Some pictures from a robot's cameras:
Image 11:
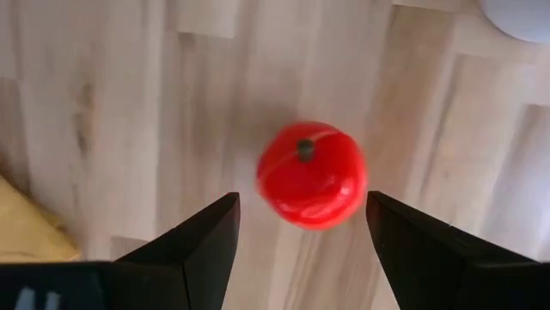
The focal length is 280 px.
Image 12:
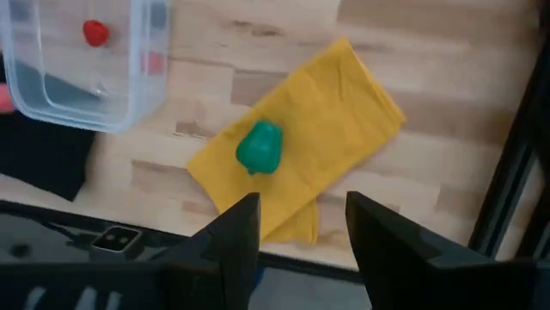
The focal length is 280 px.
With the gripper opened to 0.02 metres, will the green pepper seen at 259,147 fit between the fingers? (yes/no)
No.
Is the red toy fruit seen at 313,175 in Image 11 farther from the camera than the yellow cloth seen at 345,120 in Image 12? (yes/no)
No.
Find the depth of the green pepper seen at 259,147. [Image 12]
0.28 metres.
